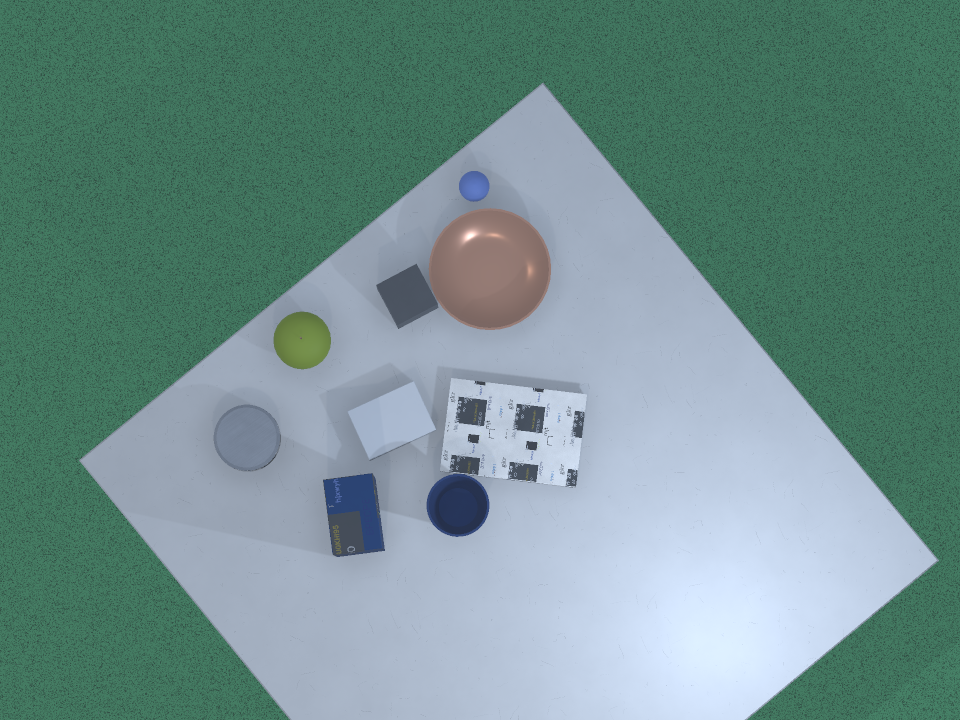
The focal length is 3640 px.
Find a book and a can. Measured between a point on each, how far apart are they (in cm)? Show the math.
Book: at (513, 433), depth: about 468.2 cm
Can: at (247, 438), depth: about 466.2 cm
Difference across the image: about 34.1 cm
Depth difference = 468.2 - 466.2 = 2.0 cm
Straight-line distance = sqrt(difference across the image^2 + depth difference^2) = sqrt(34.1^2 + 2.0^2) = 34.2 cm
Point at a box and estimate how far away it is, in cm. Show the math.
Position in the image: (391, 420)
Opposite edges: (358, 436), (424, 405)
Size in pixels = sqrt((424 - 358)^2 + (436 - 405)^2) = 73 px
Physical size: about 9.4 cm
Depth = focal length * physical size / size in pixels = 3640 * 9.4 / 73 = 468.7 cm
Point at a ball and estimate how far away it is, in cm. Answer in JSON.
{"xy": [474, 186], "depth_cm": 468.2}
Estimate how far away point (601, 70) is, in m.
5.353
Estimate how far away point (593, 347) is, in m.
4.707
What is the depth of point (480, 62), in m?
5.353
